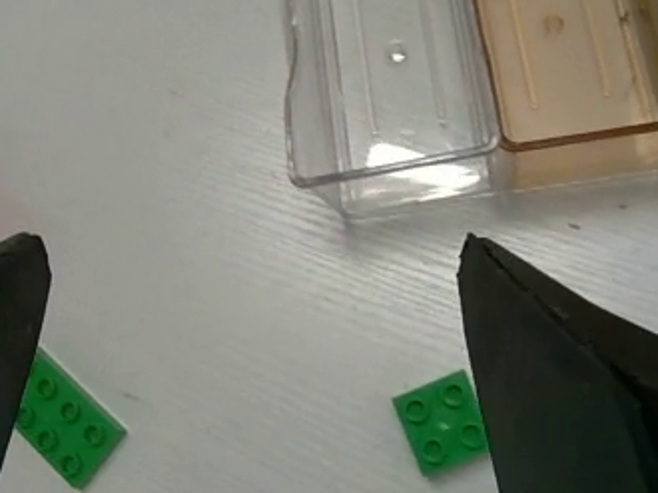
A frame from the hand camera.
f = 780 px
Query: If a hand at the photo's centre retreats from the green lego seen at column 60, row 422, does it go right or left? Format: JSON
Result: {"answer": "right"}
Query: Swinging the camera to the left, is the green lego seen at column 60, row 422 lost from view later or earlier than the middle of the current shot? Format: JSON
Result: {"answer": "later"}
